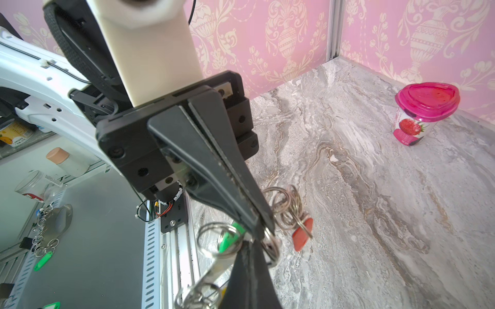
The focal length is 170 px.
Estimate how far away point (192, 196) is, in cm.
12.6
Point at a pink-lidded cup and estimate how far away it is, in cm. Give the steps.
Position in the image: (427, 101)
Opposite edges: (405, 87), (435, 123)
Apparent span = sqrt((435 - 405)**2 + (123 - 87)**2) = 47 px
True span ~ 9.1 cm
Depth = focal length * true span / apparent span = 170 * 9.1 / 47 = 32.9 cm
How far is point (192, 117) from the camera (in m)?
0.102
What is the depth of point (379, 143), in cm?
43.5
